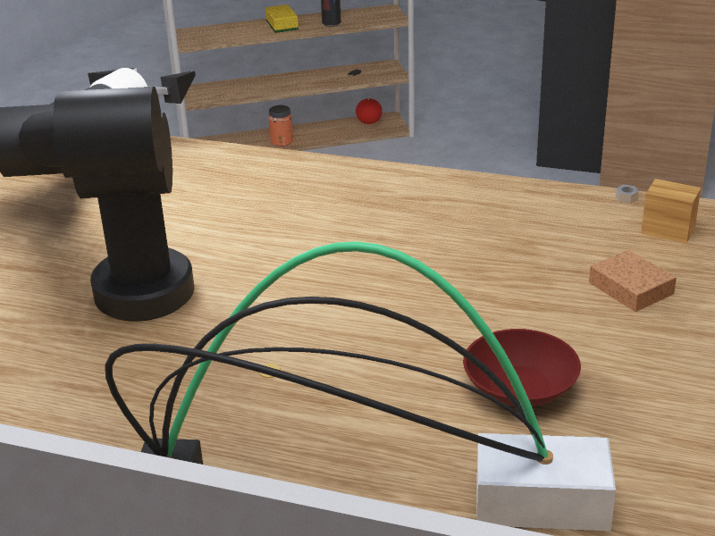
Input: What distance is there between the bowl at (532, 362) and the nut at (626, 194) (metres)? Return JSON.
Output: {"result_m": 0.39}
Input: Give the depth of the block at (670, 210) relative to the camera. (in metres) Return JSON.
Output: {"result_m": 1.40}
Input: Could you figure out which of the nut at (626, 194) and point (194, 445) is farther away? Return JSON.
Output: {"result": "nut at (626, 194)"}
Input: I'd like to know which is nearer the camera: point (256, 230) or the bowl at (532, 362). Return JSON.
Output: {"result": "bowl at (532, 362)"}
